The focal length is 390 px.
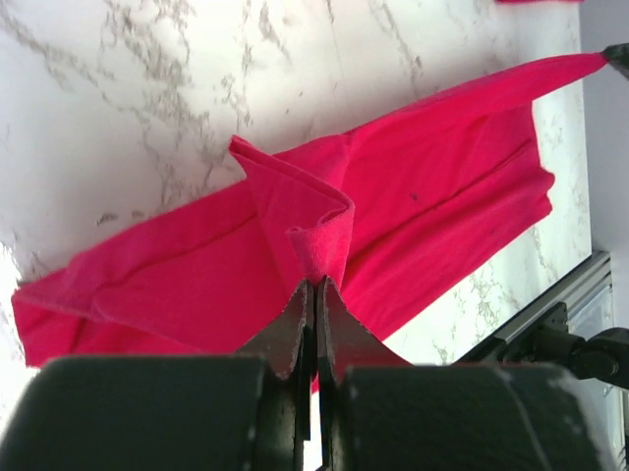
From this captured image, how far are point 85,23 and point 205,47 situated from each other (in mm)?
82

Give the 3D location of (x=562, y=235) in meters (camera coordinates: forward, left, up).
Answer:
(0.658, -0.419, 0.002)

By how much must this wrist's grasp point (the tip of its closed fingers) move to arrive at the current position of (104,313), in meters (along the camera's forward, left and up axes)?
(0.106, 0.142, -0.032)

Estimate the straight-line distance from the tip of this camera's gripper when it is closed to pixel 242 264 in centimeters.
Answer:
16.4

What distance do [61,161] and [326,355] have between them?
262mm

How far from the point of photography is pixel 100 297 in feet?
0.84

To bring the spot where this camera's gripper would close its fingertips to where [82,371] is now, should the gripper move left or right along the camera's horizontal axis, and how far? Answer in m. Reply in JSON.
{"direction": "left", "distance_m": 0.019}

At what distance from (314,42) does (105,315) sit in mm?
289

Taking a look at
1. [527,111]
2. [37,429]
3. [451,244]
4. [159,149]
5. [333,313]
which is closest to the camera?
[37,429]

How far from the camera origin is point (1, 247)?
0.795 feet

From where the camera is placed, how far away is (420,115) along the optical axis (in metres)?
0.40

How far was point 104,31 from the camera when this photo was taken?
0.865ft

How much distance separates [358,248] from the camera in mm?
397

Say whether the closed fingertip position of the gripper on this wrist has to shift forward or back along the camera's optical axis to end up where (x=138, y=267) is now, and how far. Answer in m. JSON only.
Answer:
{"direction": "forward", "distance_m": 0.124}

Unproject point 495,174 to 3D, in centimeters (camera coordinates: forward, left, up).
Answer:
(52.5, -24.1, 8.7)

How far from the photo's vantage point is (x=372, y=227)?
16.00 inches

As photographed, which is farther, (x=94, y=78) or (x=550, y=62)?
(x=550, y=62)

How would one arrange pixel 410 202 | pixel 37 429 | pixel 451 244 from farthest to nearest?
pixel 451 244 → pixel 410 202 → pixel 37 429

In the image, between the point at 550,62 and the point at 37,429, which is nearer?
the point at 37,429

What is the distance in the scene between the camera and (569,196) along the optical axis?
659 millimetres

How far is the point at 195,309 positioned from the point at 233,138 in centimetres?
14.0

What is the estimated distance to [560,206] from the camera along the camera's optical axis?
64.4 cm

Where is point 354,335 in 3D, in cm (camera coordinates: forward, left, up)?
(8.9, -0.8, -2.3)

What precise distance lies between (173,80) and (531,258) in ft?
1.86

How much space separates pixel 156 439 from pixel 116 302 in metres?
0.26

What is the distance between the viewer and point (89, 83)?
0.26m

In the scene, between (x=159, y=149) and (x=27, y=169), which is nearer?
(x=27, y=169)
